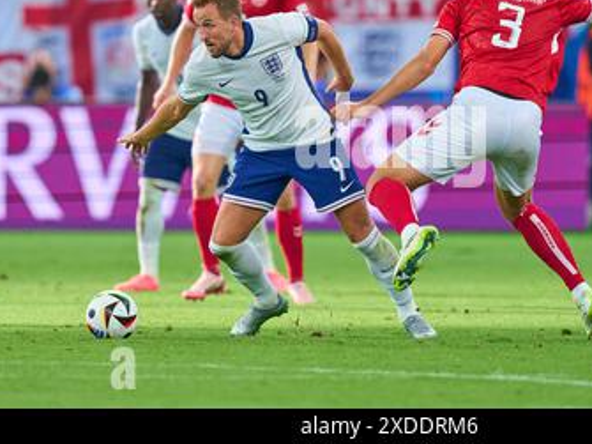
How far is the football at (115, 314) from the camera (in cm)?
1110.2
